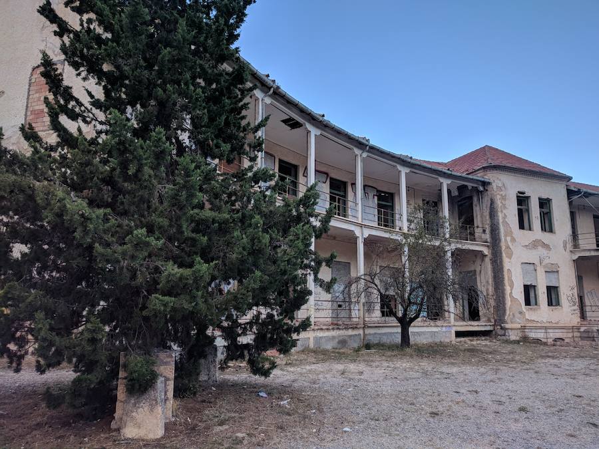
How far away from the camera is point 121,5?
5125 millimetres

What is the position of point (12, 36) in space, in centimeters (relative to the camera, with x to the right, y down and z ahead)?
(-723, -474, 1051)

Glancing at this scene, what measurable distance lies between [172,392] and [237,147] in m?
3.30

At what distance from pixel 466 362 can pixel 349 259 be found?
7.10 metres

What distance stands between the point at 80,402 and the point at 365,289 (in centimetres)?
984

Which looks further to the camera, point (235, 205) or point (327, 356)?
point (327, 356)

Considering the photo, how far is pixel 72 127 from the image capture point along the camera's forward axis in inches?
352

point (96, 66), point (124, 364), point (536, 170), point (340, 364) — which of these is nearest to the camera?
point (124, 364)

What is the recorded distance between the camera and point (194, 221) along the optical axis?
4.49m

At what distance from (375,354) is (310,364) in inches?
119

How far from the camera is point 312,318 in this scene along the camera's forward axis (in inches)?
497

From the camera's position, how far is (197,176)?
4051mm

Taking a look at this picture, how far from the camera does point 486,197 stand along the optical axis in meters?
18.9

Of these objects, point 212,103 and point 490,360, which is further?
point 490,360

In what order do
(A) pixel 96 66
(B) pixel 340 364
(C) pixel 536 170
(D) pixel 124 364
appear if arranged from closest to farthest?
(D) pixel 124 364, (A) pixel 96 66, (B) pixel 340 364, (C) pixel 536 170

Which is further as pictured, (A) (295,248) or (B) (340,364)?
(B) (340,364)

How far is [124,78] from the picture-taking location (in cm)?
492

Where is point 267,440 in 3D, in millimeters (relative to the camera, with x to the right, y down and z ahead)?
(-323, 2208, 4250)

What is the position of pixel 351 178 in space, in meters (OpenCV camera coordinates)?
(2.24, -1.99, 18.06)

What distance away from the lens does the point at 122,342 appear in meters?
4.30

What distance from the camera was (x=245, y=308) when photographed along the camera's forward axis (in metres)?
4.55

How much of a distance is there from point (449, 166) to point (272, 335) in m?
18.2

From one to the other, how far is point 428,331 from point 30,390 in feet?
44.4
